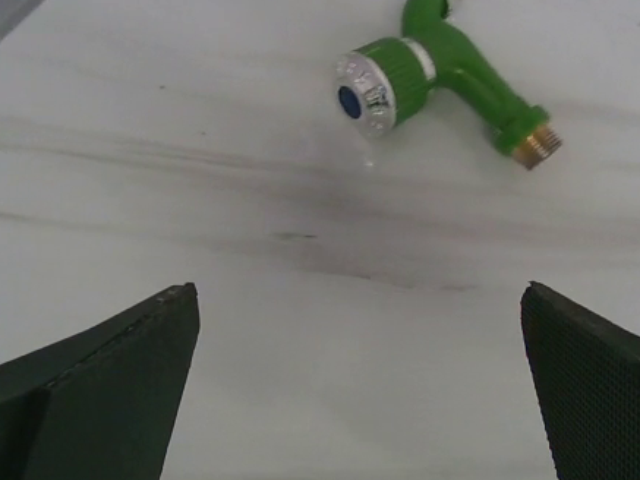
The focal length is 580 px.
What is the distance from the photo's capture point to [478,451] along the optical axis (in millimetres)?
228

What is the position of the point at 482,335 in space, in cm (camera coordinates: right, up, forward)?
(7.0, -4.1, 24.3)

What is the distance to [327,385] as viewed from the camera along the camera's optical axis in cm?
23.3

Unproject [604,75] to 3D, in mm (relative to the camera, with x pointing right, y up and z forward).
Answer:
(150, 87, 290)

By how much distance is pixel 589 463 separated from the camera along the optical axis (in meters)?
0.10

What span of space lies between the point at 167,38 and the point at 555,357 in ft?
0.77

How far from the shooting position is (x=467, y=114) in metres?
0.28

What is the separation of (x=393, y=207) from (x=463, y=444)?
105 mm

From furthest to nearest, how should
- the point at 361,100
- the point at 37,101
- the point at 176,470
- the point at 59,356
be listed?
the point at 37,101 → the point at 361,100 → the point at 176,470 → the point at 59,356

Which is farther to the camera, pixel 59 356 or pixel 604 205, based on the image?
pixel 604 205

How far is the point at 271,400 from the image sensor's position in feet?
0.75

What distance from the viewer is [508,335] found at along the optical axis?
0.24m

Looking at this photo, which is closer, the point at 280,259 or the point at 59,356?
the point at 59,356

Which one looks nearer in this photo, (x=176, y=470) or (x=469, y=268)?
(x=176, y=470)

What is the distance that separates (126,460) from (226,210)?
156mm

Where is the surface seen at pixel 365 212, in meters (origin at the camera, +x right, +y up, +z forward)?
(0.021, 0.012, 0.257)

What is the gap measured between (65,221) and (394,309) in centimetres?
14.3

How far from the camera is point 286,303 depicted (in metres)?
0.24

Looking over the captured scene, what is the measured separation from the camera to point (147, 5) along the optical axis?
284 mm

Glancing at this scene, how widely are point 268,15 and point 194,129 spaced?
7.4 cm

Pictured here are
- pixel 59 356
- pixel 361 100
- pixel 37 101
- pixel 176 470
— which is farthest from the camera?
pixel 37 101

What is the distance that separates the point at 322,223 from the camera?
25.5 cm

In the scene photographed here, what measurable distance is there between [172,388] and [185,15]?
21.4cm
